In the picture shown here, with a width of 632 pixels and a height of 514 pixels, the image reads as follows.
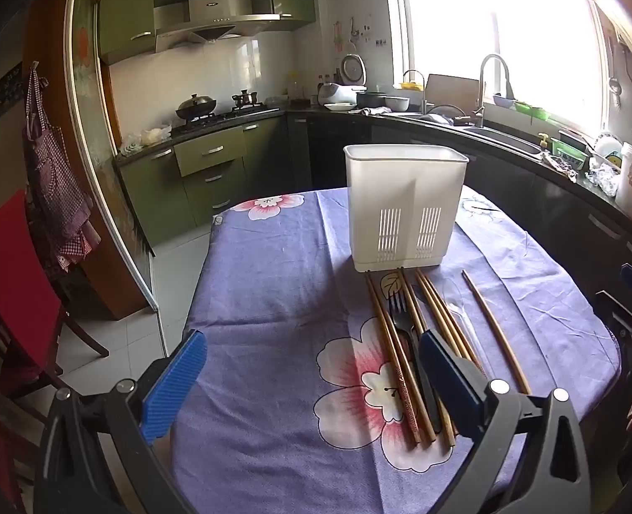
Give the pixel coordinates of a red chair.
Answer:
(15, 288)

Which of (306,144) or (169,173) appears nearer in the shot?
(169,173)

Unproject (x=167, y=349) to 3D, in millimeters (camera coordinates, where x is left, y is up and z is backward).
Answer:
(729, -451, -1049)

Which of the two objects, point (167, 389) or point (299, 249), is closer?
point (167, 389)

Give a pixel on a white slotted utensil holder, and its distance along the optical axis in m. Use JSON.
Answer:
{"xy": [405, 209], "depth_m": 0.277}

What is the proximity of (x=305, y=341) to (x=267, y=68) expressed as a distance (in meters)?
2.509

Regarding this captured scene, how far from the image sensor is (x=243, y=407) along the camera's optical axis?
20.2 centimetres

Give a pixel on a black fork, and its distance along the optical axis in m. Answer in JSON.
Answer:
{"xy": [405, 326], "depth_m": 0.261}

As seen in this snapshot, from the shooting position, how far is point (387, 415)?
188 mm

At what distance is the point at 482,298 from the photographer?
27.6cm

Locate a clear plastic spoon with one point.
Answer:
(465, 317)

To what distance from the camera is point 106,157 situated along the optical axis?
1.058 metres

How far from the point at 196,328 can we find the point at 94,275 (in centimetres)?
124.9

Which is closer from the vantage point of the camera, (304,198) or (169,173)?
(304,198)

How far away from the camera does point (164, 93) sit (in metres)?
1.512

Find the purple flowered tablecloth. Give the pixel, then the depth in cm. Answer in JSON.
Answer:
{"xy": [273, 305], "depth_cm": 30.5}

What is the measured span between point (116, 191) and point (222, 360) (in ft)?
4.970

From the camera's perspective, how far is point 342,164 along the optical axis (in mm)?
1473

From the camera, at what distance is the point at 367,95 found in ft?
4.217

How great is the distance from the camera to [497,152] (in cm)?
66.3

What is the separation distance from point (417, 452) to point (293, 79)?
266.6cm

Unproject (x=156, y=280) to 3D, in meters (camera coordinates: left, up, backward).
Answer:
(1.052, -0.155, -1.460)
